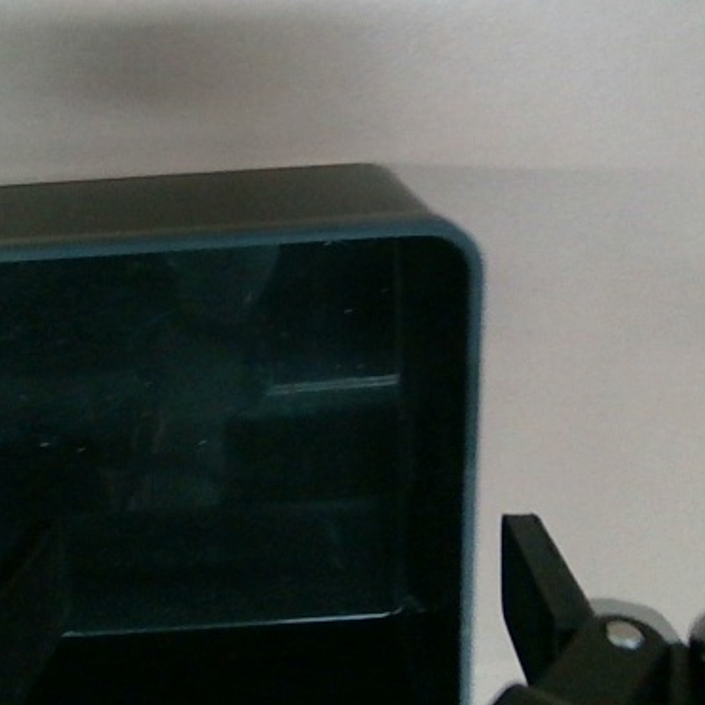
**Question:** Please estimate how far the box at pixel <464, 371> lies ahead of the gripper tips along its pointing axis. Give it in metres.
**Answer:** 0.055

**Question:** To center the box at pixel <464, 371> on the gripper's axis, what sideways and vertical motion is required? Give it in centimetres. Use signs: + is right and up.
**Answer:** [5.0, 2.0]

